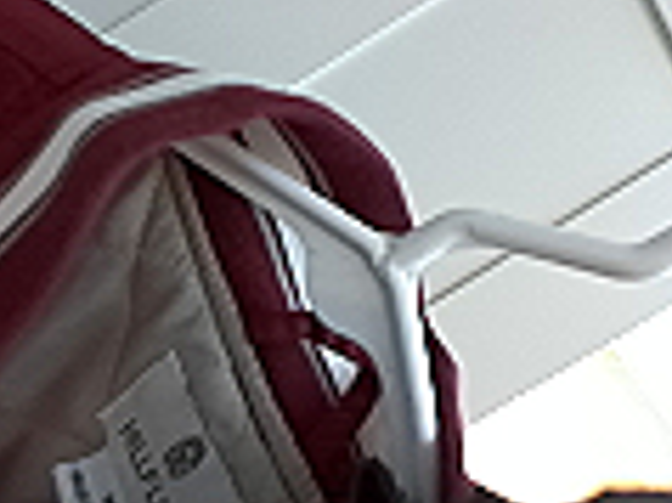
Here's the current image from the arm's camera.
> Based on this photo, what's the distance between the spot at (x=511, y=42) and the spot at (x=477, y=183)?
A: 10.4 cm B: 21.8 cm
A
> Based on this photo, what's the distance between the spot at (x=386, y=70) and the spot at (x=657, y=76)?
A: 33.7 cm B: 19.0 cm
B
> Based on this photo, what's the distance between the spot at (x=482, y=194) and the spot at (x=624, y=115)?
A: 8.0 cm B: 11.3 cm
B
